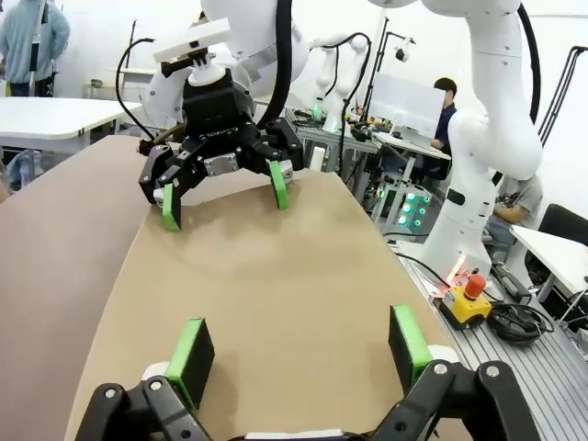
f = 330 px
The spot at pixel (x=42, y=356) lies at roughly 19.7 centimetres from the camera.
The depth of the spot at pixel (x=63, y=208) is 38.8 centimetres.
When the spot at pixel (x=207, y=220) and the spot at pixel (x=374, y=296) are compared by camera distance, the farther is the spot at pixel (x=207, y=220).
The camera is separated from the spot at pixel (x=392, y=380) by 14.2 centimetres.
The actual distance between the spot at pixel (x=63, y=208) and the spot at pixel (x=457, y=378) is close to 48.7 centimetres.
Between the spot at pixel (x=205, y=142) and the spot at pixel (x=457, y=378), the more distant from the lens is the spot at pixel (x=205, y=142).
